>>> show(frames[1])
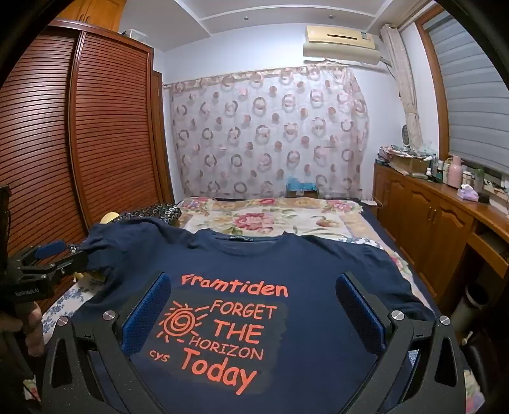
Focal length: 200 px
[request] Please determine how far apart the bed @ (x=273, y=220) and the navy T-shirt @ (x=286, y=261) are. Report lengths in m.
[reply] 0.87 m
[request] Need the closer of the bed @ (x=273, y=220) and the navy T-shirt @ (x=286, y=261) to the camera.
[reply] the navy T-shirt
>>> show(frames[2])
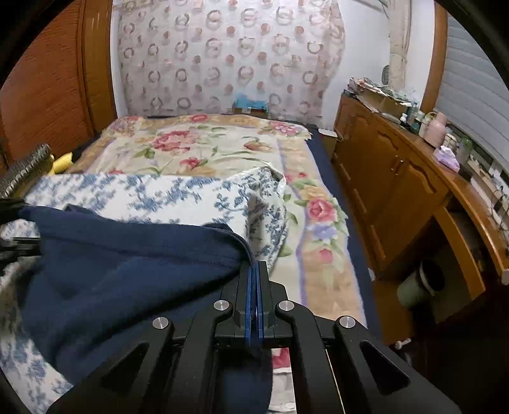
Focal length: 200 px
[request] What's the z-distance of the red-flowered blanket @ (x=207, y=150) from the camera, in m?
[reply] 0.88 m
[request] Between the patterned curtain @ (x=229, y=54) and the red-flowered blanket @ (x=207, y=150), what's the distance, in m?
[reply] 1.28 m
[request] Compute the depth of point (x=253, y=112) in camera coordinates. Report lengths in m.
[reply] 1.57 m
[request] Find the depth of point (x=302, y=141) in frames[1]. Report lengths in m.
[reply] 1.96 m
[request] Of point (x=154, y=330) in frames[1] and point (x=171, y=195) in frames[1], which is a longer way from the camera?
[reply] point (x=171, y=195) in frames[1]
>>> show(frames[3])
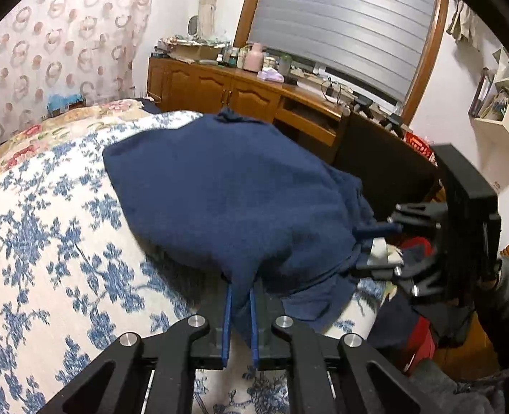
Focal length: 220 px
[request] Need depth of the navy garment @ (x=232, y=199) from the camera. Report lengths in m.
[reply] 0.23 m
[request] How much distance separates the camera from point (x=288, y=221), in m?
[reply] 0.19 m
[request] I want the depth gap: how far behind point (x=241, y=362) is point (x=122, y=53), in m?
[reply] 1.24 m
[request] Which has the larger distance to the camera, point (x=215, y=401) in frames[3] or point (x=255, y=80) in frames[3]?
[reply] point (x=255, y=80) in frames[3]
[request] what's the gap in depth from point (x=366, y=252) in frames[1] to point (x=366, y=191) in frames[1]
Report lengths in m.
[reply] 1.66 m
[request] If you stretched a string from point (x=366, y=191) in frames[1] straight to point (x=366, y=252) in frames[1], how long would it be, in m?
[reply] 2.02 m
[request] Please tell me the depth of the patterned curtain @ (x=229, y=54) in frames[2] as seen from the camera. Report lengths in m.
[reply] 1.36 m
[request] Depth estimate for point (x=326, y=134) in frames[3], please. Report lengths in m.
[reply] 1.11 m
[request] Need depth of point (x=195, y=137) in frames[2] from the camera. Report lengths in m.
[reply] 0.98 m
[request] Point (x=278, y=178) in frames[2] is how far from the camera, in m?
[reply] 0.72 m
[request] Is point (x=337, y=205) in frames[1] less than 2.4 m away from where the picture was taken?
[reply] yes
